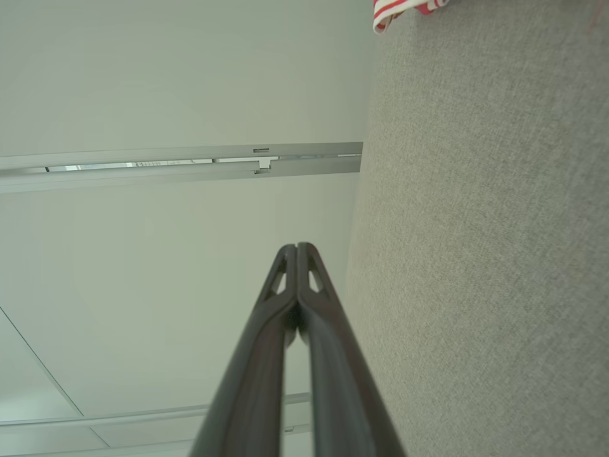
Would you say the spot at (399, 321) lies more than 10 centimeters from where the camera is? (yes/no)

yes

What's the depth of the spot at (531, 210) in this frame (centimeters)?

Roughly 15 centimeters.

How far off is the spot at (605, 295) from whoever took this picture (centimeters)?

It's about 12 centimeters away.

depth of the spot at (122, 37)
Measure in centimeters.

Around 51 centimeters.

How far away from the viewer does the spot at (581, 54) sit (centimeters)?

12 centimeters or so.

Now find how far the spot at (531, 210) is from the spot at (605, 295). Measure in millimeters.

About 46 millimeters, straight-line.

